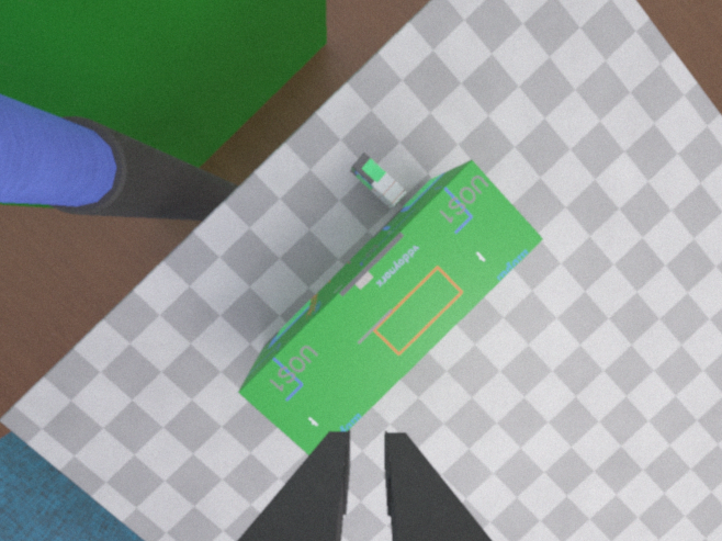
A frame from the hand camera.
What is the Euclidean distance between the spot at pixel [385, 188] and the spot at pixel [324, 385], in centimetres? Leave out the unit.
18.8
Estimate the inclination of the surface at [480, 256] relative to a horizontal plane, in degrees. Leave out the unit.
0
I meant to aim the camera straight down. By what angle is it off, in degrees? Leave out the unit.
8
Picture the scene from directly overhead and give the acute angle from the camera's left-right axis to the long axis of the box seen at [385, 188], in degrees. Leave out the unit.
42
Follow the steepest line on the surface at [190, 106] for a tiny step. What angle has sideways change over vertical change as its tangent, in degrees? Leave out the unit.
0
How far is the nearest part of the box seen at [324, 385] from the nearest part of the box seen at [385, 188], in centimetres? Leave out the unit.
0.9
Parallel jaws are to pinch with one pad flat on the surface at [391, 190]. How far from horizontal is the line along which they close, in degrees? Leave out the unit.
90
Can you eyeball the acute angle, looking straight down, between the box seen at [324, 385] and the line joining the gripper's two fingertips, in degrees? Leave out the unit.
45
